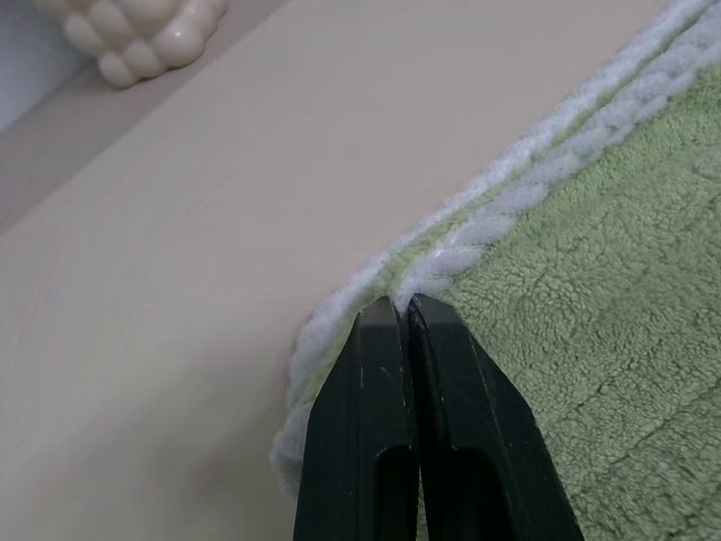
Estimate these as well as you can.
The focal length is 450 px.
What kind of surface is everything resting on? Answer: A plain, pale, smooth surface
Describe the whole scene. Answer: A black two-fingered gripper reaches in from the bottom of the view and meets the edge of a fluffy green cloth with white braided-looking trim. The cloth covers the right side of a plain, pale surface. At the top left, part of a glossy cream object with a bobbly surface is visible.
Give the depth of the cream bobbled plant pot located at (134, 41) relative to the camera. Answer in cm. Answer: 28 cm
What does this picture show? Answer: A black gripper is closed on the white-trimmed edge of a soft green cloth lying on a pale surface.
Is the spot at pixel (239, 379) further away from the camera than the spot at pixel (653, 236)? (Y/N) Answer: Y
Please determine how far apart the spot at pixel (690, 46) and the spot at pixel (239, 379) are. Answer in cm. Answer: 15 cm
